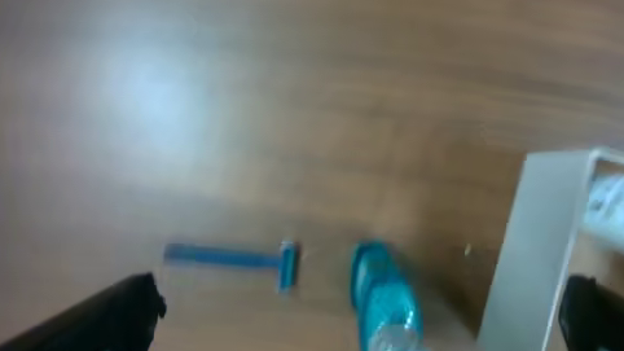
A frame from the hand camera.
(1) From the wrist camera, does the blue bottle at (381, 307) show up left or right of the gripper?
Solution: right
(2) If the end effector travels 9 cm straight along where it's pointed, does it stop short of the blue bottle at (381, 307)?
Solution: yes
(3) Would a move to the left bring the gripper in line with the blue razor at (232, 259)?
Solution: yes
(4) Give the vertical distance between the gripper's pointing direction and the blue bottle at (381, 307) in the hand-mounted camera view. In cm, please.
Solution: down: 12.6 cm
(5) How far away along the pointing direction is the blue razor at (232, 259) from the gripper fingertips? In cm, please.
Solution: 22.5 cm
